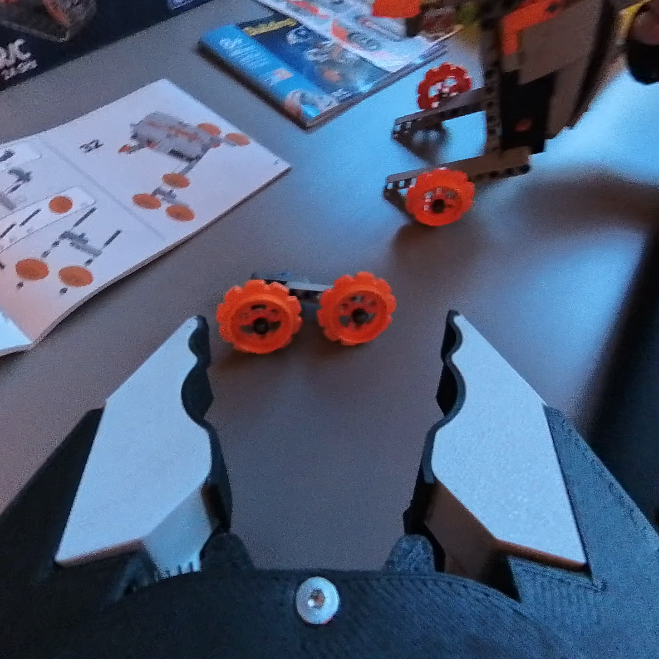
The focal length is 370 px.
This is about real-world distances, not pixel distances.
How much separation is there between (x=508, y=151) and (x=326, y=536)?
0.235 m

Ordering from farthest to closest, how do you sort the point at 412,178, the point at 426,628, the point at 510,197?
1. the point at 510,197
2. the point at 412,178
3. the point at 426,628

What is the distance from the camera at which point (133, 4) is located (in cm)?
29.0

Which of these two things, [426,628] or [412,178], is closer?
[426,628]

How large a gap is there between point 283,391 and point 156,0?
13.14 inches

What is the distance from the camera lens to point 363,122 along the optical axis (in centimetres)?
28.9

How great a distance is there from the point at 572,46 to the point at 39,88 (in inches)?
12.79

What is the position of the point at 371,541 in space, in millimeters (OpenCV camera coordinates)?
(18, 92, 153)

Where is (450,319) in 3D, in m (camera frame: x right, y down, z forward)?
(0.042, -0.003, 0.126)

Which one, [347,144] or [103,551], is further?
[347,144]

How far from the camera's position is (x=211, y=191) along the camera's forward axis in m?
0.234

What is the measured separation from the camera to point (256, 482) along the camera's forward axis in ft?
0.521

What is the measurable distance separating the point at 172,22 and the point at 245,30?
0.063 m

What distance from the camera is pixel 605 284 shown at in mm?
241

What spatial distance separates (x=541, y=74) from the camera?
0.185 m

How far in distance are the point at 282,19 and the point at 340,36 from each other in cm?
5.3

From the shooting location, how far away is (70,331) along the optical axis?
18.1cm

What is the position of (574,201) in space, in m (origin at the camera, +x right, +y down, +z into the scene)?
(0.182, -0.093, 0.277)

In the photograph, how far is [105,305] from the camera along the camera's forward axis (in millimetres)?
190

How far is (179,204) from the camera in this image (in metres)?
0.225

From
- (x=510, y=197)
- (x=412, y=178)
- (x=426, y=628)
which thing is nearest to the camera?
(x=426, y=628)

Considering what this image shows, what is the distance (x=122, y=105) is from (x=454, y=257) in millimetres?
250
